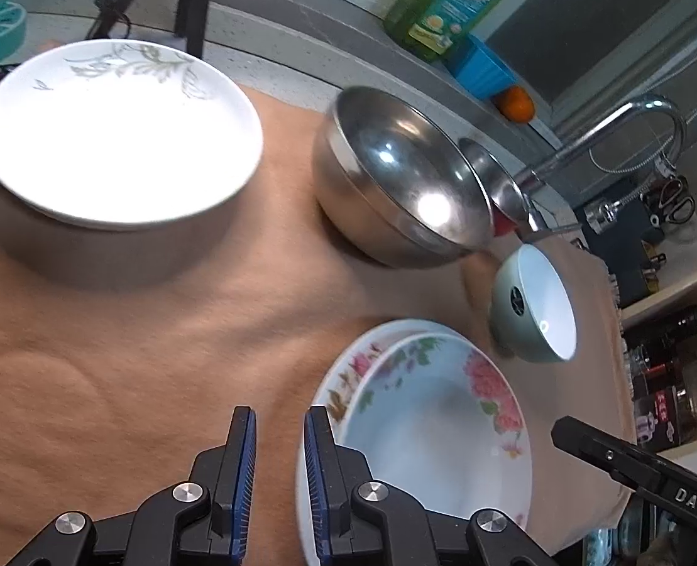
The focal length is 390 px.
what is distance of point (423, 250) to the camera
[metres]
About 0.232 metres.

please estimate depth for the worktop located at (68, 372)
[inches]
Approximately 5.4 inches.

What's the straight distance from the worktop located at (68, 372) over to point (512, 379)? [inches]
About 13.7 inches.

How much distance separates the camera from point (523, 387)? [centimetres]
Maybe 34.3 centimetres.

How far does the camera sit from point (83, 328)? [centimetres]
15.0 centimetres or so.

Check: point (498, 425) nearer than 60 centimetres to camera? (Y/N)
Y

